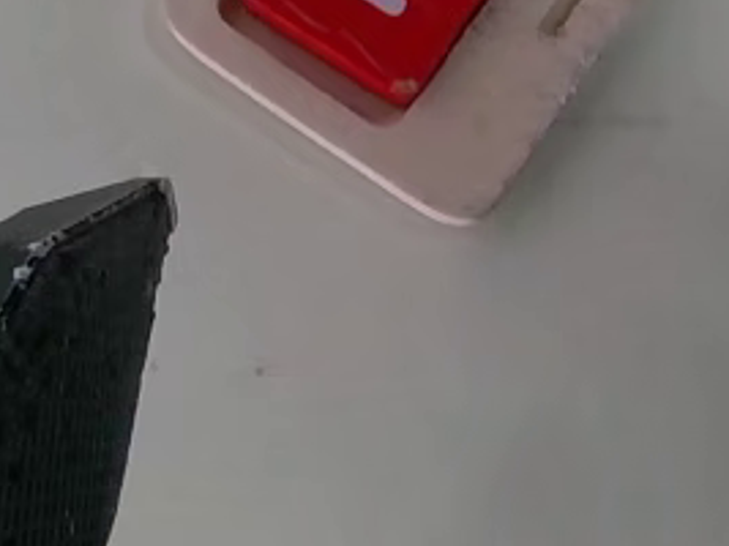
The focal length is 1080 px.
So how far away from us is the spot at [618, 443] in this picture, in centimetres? roughly 15.6 centimetres
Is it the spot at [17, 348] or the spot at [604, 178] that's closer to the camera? the spot at [17, 348]
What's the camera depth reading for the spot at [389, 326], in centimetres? roughly 15.7 centimetres
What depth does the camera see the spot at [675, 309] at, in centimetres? roughly 15.8 centimetres
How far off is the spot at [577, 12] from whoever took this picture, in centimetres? roughly 15.7 centimetres
